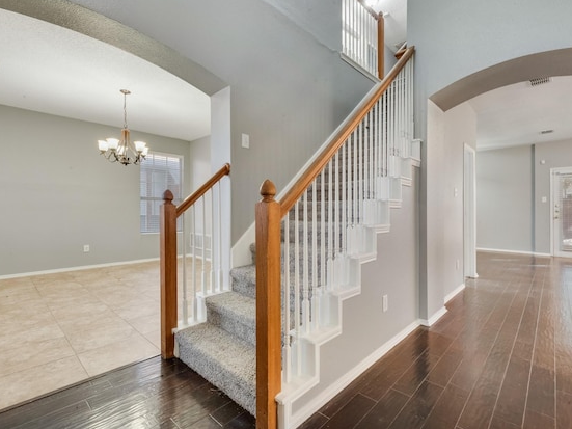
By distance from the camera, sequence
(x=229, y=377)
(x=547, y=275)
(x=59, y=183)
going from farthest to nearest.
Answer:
(x=59, y=183) > (x=547, y=275) > (x=229, y=377)

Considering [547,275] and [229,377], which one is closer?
[229,377]

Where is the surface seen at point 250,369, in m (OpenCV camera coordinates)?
(-0.20, 0.91, 1.68)

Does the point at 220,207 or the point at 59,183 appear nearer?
the point at 220,207

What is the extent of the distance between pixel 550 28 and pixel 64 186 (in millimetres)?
6919

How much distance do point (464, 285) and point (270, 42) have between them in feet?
13.5

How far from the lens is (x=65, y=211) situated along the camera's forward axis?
5373 millimetres

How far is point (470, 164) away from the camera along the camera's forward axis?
171 inches

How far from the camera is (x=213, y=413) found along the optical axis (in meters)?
1.61

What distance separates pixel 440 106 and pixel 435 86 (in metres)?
0.36

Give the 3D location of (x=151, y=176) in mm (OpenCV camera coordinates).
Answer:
(-2977, -859, 6454)

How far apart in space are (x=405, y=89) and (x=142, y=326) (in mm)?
3412

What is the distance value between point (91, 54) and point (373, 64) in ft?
12.5

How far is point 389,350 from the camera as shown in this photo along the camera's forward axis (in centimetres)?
220

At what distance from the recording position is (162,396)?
5.83 ft

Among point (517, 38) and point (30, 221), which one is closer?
point (517, 38)

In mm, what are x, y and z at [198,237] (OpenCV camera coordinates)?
(-1796, 474, 5992)

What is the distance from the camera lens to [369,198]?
2.12m

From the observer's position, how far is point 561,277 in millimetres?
4264

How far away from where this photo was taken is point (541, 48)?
2011 mm

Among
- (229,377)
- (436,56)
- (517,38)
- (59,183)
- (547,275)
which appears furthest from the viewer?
(59,183)

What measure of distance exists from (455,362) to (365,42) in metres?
4.30

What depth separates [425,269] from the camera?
2.64 m
